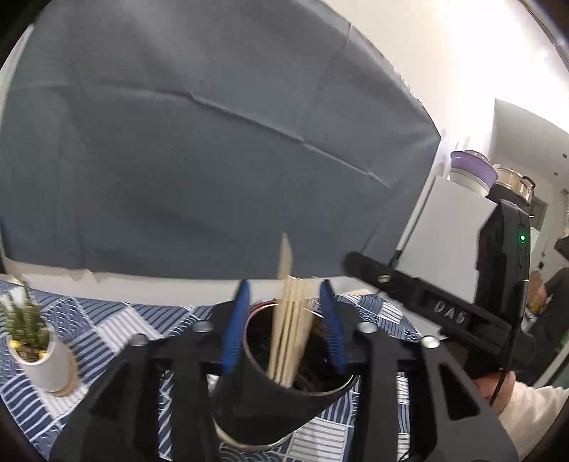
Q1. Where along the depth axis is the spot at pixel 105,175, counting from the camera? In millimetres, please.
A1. 231 mm.

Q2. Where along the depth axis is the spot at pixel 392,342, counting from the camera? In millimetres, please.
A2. 71 mm.

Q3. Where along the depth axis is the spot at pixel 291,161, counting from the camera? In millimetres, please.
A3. 382 mm.

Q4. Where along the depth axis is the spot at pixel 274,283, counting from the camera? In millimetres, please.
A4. 504 mm.

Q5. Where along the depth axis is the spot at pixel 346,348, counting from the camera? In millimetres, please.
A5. 73 mm.

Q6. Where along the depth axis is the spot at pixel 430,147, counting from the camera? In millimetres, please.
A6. 620 mm.

